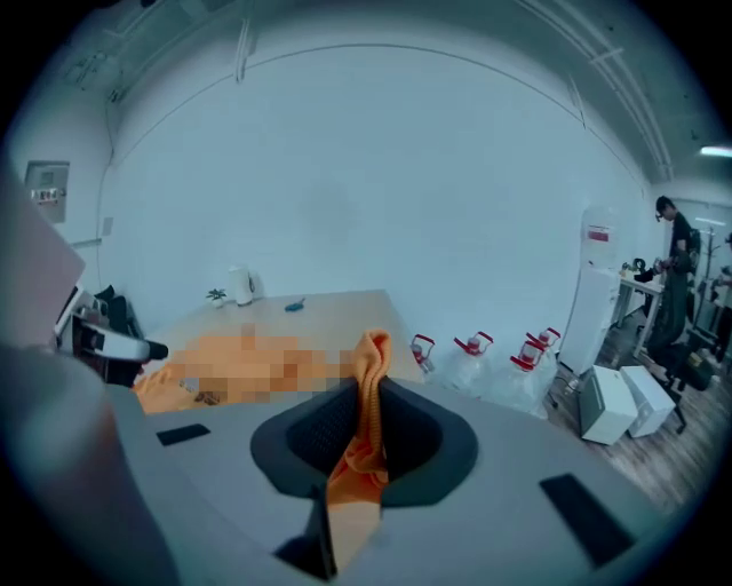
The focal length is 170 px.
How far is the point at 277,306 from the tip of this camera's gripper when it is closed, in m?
0.686

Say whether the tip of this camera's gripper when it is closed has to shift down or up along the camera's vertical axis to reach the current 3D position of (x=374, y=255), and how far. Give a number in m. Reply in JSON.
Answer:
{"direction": "up", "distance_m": 0.221}

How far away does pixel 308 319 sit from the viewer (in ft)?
1.781

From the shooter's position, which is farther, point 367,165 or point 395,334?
point 367,165

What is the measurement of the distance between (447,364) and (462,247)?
1.922 ft

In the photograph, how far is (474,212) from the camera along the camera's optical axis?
717mm

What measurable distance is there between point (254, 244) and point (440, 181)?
3.025 feet

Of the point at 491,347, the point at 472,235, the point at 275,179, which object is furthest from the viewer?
the point at 491,347

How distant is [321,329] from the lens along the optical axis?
1.571ft

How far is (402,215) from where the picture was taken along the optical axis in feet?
2.363

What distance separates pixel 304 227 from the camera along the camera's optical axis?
722mm

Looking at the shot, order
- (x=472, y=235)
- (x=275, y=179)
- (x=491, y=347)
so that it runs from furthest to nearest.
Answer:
(x=491, y=347) > (x=472, y=235) > (x=275, y=179)

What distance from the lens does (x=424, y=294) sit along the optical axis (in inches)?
32.63

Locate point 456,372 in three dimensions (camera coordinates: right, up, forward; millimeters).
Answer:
(421, -373, 718)

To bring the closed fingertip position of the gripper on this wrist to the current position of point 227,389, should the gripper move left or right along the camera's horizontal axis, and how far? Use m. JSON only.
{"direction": "left", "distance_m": 0.248}

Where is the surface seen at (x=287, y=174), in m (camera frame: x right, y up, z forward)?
(-0.355, 0.531, 0.648)

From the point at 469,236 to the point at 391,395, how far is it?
2.913 feet

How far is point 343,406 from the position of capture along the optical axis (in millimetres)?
85

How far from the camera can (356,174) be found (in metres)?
0.663

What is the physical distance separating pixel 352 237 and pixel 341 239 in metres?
0.052

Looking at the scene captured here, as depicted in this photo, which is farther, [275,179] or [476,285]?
[476,285]

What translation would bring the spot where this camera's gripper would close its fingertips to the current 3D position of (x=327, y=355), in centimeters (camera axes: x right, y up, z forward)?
(-7.9, -8.4, 25.6)

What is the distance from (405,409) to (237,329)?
24.03 inches

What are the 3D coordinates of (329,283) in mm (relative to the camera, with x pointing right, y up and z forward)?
(-173, 46, 799)

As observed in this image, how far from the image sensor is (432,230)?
74.2 centimetres

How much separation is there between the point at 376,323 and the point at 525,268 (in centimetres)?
98.1

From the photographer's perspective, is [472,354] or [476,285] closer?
[472,354]
